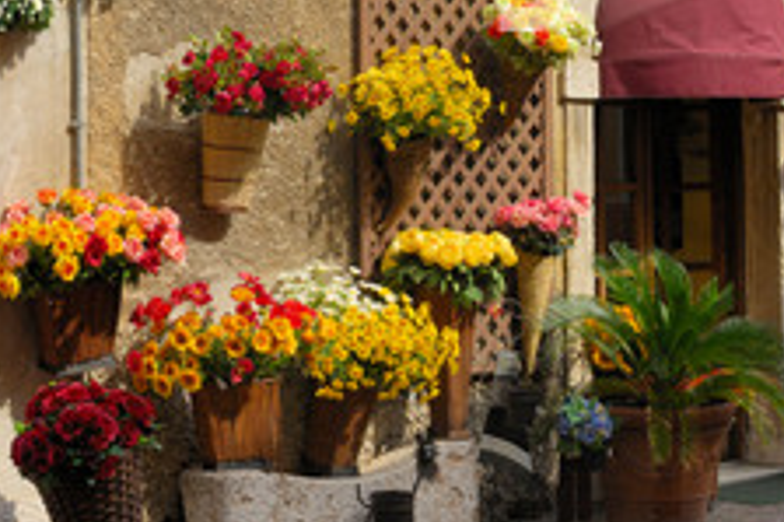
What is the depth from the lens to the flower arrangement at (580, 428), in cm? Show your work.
Edges: (583, 392), (583, 456)
Actual size across the line of sight ≈ 30.1 cm
Apparent size = 456 − 392 = 64 px
Focal length ≈ 2070 px
Depth = focal length × actual size ÷ apparent size = 2070 × 30.1 ÷ 64 = 973.5 cm
